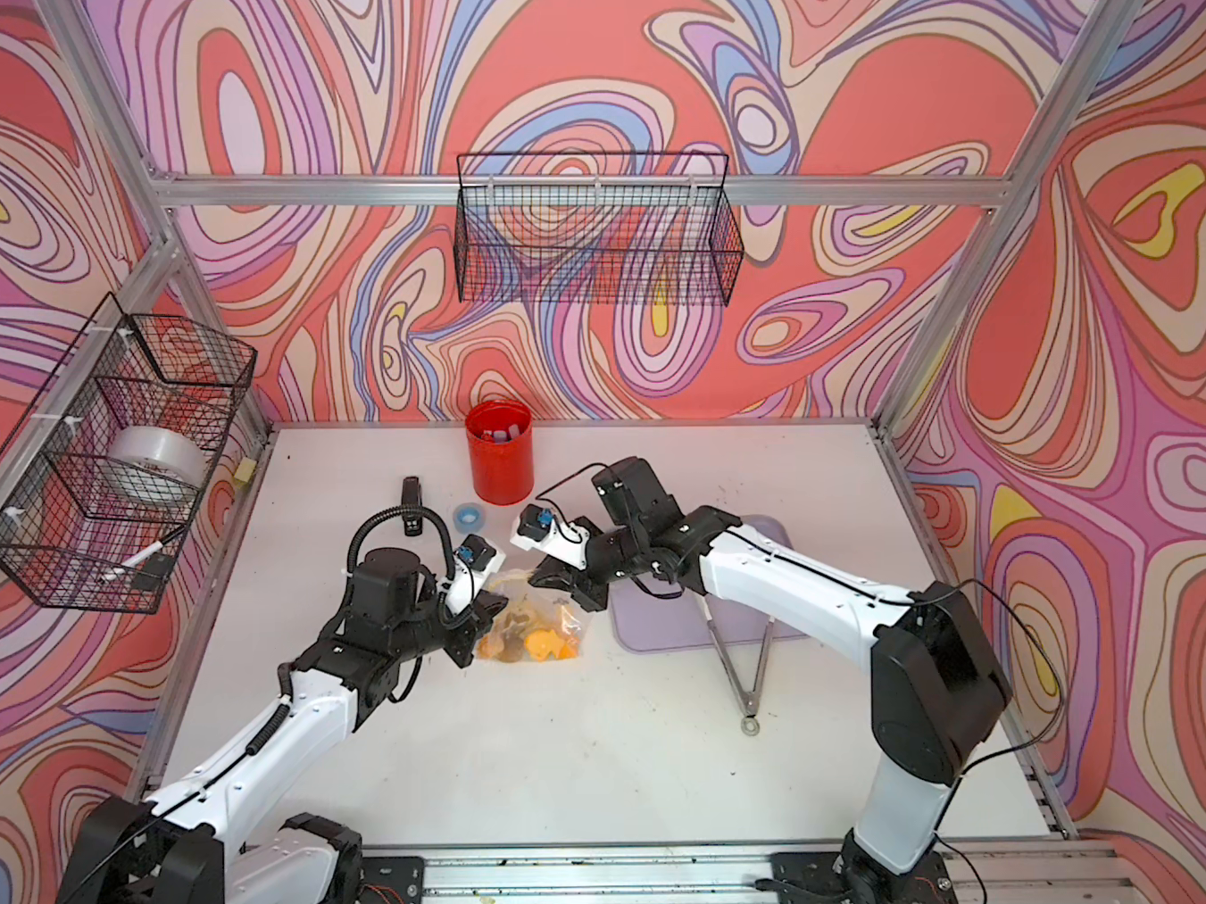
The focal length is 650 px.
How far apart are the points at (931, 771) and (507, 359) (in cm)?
87.7
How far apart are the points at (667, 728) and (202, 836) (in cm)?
59.9
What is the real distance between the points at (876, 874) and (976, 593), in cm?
54.8
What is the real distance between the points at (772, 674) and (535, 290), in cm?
68.7
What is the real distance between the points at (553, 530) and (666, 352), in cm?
56.2
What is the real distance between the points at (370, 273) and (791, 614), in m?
0.813
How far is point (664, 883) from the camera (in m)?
0.764
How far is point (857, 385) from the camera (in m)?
1.218
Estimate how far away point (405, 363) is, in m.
1.164
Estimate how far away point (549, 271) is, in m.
1.040
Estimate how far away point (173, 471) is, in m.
0.734
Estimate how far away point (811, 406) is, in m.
1.260
